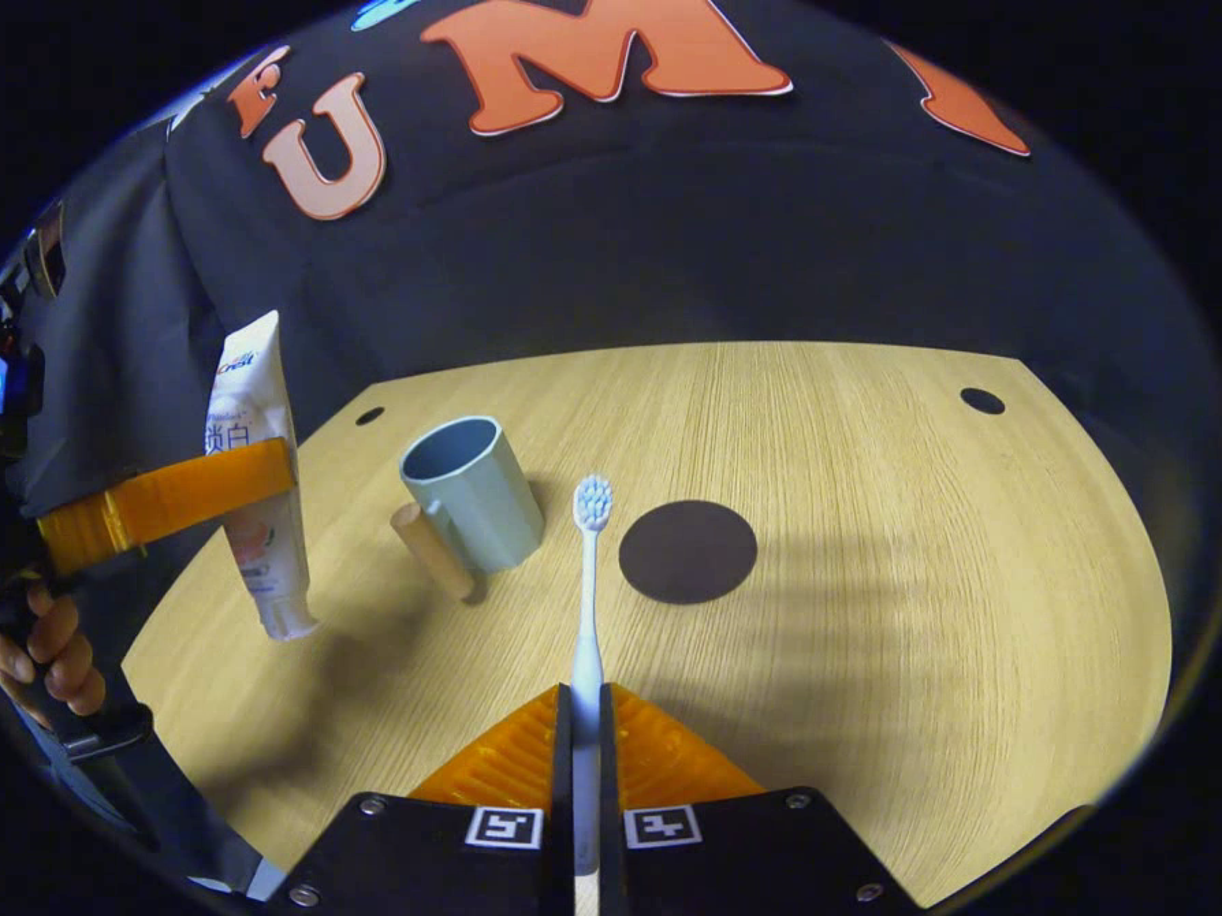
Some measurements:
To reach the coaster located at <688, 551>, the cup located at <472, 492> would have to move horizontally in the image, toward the right.
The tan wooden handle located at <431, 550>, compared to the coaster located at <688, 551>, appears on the left side in the image.
